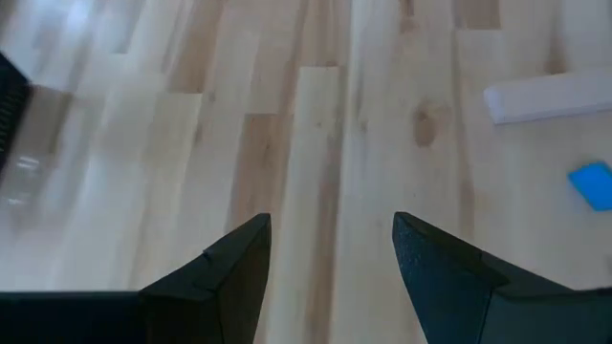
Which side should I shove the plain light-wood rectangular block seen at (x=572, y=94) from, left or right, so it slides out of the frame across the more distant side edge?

Right

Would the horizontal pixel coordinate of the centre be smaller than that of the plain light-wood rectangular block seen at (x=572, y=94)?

Yes

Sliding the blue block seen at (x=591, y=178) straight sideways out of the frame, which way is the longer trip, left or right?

Left

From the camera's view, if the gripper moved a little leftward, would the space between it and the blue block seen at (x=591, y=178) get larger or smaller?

Larger

